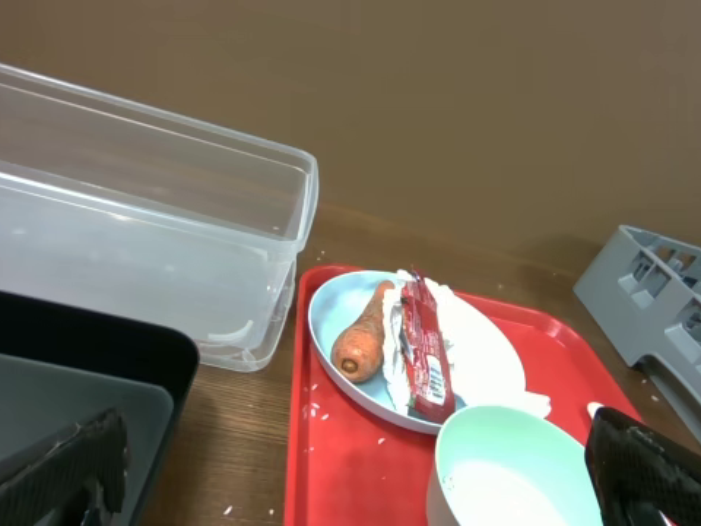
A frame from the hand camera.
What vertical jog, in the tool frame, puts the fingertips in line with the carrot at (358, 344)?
12.4 cm down.

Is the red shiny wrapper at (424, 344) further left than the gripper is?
No.

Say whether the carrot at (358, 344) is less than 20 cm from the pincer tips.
No.

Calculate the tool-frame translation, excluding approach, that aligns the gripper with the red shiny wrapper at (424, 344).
4.5 cm to the right, then 12.8 cm down.

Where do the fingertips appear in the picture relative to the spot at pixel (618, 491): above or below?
Above.

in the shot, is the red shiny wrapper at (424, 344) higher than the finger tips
Yes.

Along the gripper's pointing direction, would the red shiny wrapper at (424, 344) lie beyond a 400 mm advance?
No.

